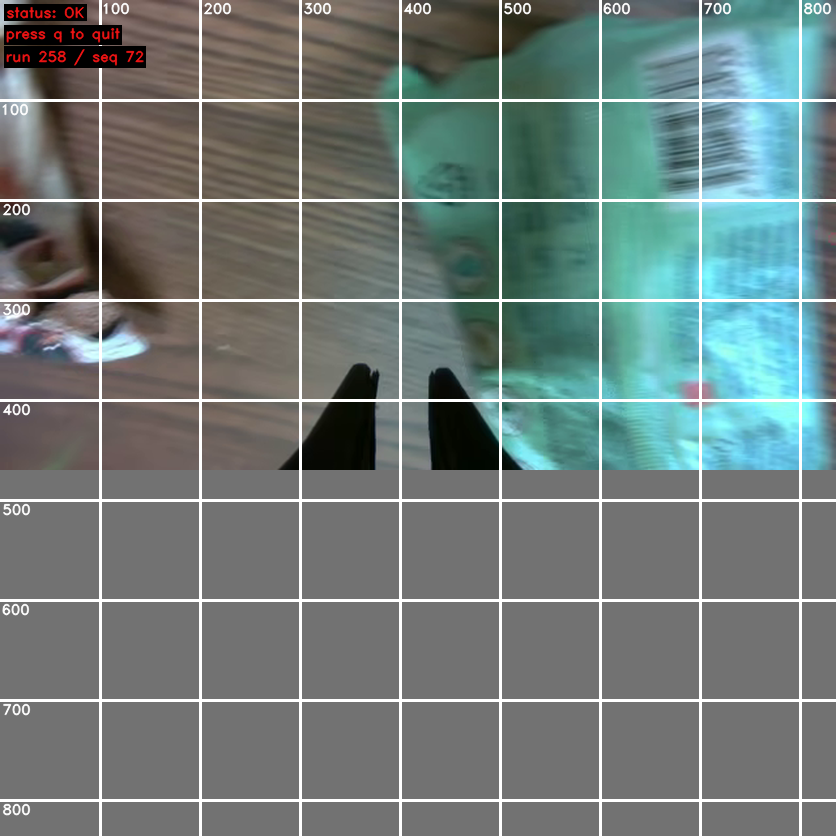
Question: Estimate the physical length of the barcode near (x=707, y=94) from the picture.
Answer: About 28 millimeters

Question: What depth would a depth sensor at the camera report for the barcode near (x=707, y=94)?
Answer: About 72 millimeters

